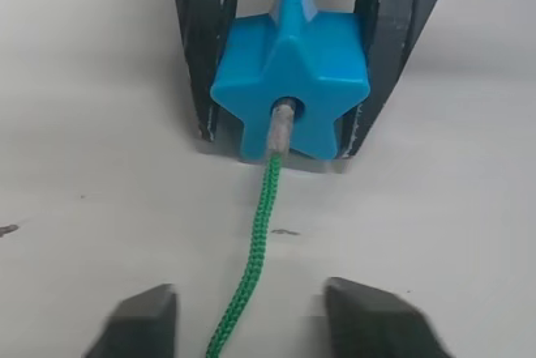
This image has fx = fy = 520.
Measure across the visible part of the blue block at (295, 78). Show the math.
Real size ~ 3.2 cm
Edges: (227, 42), (350, 108)
Apparent size = sqrt((350 - 227)**2 + (108 - 42)**2) = 140 px
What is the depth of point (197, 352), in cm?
9.8
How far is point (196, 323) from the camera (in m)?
0.102
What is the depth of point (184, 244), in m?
0.113
